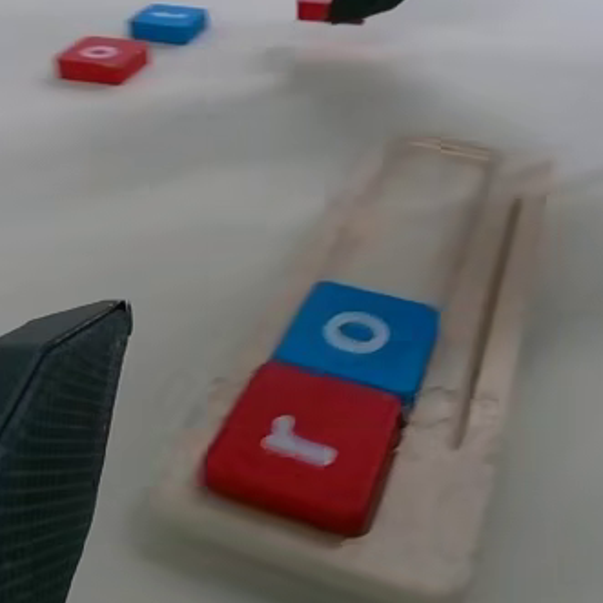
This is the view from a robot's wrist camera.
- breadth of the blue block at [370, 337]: 3.6 cm
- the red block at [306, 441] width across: 3.6 cm
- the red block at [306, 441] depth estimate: 15.4 cm
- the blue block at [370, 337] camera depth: 18.2 cm
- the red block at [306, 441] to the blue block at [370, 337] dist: 3.8 cm
